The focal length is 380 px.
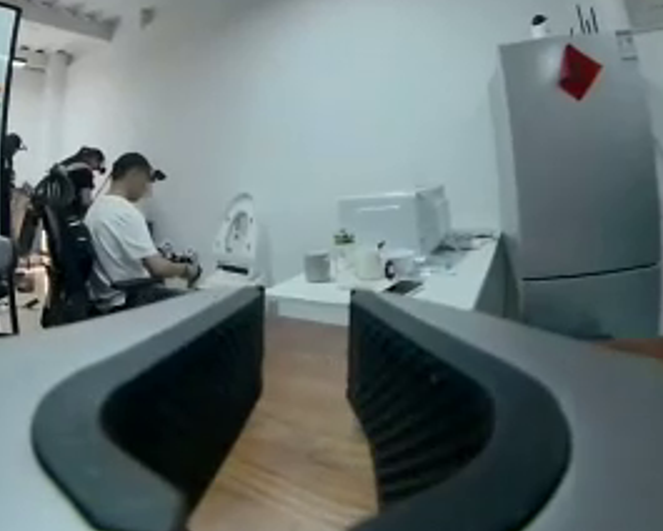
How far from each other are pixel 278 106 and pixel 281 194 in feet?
1.964

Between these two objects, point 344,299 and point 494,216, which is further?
point 494,216

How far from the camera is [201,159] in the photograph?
280.1 cm

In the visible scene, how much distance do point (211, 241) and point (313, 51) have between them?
1633 millimetres

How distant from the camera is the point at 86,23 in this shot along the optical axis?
9.807ft

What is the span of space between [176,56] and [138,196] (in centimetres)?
173.7

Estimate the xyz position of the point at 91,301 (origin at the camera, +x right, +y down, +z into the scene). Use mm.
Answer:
(-1148, 250, 1732)

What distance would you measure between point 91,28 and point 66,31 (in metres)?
0.299

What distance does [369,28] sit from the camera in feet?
6.324

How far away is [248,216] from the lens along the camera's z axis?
101.49 inches

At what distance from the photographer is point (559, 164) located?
1.188 m

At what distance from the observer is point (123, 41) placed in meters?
3.183

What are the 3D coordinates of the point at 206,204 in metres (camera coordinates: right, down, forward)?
(-0.973, -0.438, 2.857)

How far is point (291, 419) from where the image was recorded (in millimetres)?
604

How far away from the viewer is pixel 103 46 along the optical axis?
11.191 feet

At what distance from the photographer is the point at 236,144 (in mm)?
2594

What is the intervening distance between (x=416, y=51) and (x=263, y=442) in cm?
198.7

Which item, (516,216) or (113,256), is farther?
(113,256)

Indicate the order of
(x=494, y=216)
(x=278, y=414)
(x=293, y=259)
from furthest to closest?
(x=293, y=259) → (x=494, y=216) → (x=278, y=414)

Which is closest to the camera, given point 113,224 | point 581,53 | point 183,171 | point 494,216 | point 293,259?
point 581,53

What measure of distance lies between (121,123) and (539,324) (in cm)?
383.3

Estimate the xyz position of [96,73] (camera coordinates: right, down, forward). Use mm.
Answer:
(-2809, -2038, 3527)
